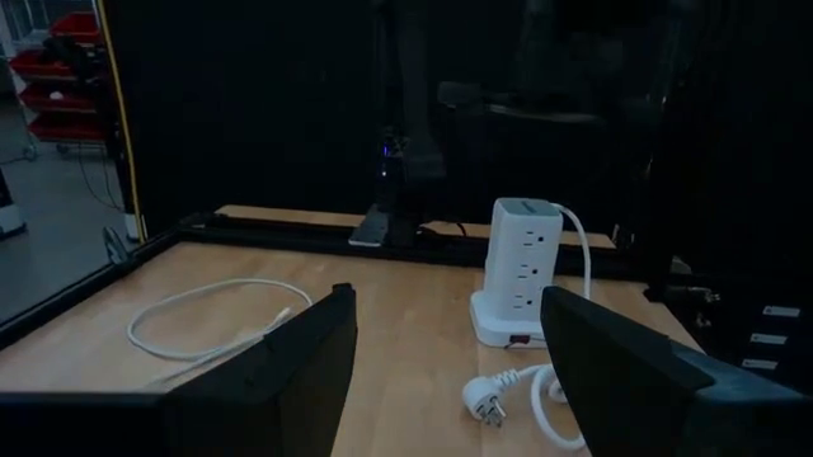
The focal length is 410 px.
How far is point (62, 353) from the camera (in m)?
0.403
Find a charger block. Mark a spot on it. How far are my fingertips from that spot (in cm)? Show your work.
Where the fingertips would meet: at (447, 304), depth ≈ 11.0 cm
Charger block: at (526, 220), depth ≈ 40.6 cm
Ahead = object depth - fingertip depth = 40.6 - 11.0 = 29.6 cm
Right of the fingertips ≈ 10.5 cm
Down from the fingertips ≈ -3.1 cm
Distance = √(ahead² + right² + down²) = √(29.6² + 10.5² + (-3.1)²) = 31.6 cm
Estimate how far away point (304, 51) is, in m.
1.060
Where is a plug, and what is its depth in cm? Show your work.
Location: (480, 391)
Edges: (483, 377), (483, 420)
Apparent size = 420 - 377 = 43 px
Real size ≈ 3.4 cm
Depth = focal length · real size / apparent size = 410 · 3.4 / 43 = 32.4 cm
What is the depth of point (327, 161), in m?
1.139
